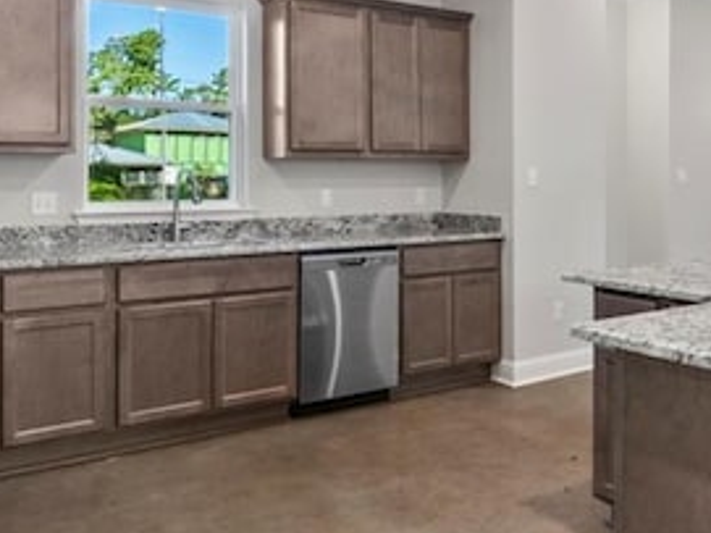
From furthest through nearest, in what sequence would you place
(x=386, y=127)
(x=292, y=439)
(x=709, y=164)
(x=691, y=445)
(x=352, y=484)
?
(x=709, y=164) → (x=386, y=127) → (x=292, y=439) → (x=352, y=484) → (x=691, y=445)

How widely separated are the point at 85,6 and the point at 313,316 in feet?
6.52

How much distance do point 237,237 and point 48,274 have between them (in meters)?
1.25

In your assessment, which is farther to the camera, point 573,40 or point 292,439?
point 573,40

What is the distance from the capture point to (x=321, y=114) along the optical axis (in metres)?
4.58

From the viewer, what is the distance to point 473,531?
112 inches

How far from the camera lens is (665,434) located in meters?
1.75

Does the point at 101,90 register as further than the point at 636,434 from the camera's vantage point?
Yes

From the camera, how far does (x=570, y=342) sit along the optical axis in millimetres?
5191

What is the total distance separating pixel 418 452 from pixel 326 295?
99cm

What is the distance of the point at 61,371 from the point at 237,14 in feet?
7.32

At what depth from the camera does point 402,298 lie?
4.50 m

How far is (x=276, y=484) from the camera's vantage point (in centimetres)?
339

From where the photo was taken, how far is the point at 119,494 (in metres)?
3.36

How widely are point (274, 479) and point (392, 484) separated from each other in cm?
50

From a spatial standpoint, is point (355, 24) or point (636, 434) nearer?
point (636, 434)

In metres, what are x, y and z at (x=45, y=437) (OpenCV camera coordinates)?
(-1.30, 0.72, 3.62)

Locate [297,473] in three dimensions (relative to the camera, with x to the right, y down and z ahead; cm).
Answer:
(-23, 88, 350)

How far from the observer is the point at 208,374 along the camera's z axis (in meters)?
3.96

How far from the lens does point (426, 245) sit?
15.0ft

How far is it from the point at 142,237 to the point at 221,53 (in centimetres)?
116

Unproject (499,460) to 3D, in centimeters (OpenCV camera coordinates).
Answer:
(65, 86, 356)

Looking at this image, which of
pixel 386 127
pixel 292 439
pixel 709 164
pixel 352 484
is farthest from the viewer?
pixel 709 164
